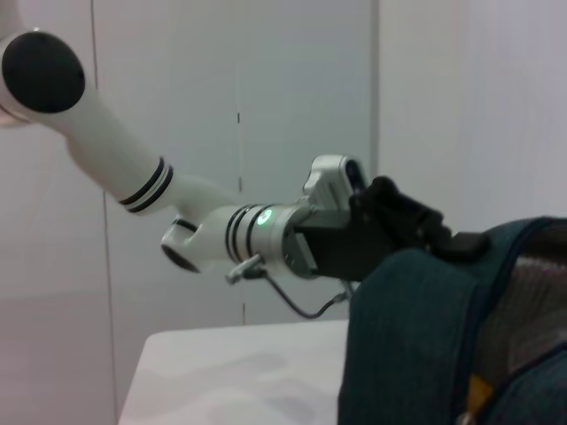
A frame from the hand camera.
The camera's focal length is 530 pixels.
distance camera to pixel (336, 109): 1.49 m
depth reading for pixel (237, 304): 1.58 m
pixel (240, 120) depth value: 1.49 m
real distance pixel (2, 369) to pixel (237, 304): 0.70 m
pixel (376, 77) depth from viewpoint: 1.47 m
